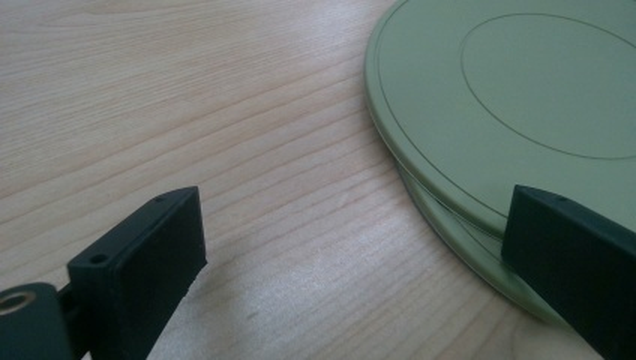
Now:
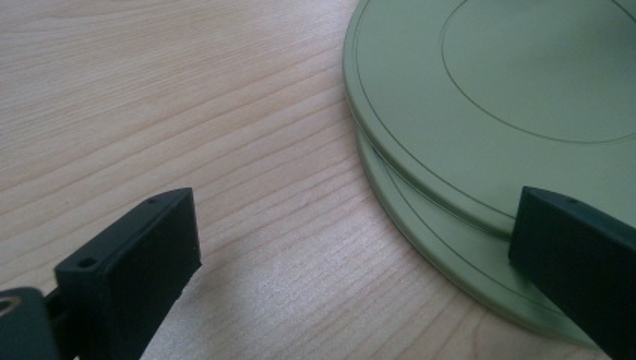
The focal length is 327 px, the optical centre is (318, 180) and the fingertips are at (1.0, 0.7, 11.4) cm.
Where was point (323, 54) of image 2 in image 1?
[343, 64]
